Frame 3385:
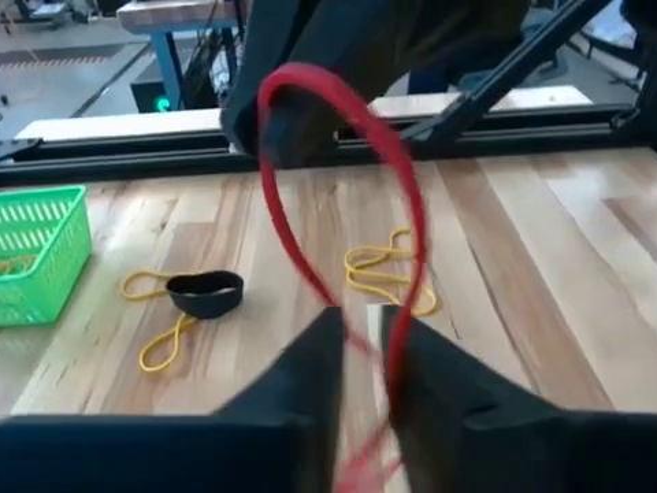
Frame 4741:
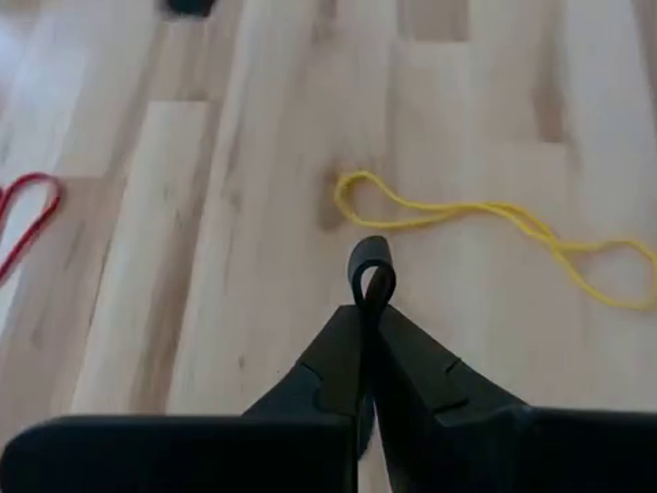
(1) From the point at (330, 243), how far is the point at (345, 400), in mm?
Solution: 150
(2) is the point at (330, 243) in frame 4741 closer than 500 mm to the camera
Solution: Yep
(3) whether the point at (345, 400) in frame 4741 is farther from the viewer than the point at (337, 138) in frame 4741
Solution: Nope
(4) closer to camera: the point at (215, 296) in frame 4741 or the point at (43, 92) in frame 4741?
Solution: point at (215, 296) in frame 4741
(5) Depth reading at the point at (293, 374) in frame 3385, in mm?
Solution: 69
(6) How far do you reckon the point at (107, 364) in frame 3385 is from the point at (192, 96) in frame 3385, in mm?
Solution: 1532
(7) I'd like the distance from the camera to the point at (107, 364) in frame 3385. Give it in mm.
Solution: 290
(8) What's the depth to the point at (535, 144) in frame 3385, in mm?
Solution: 464
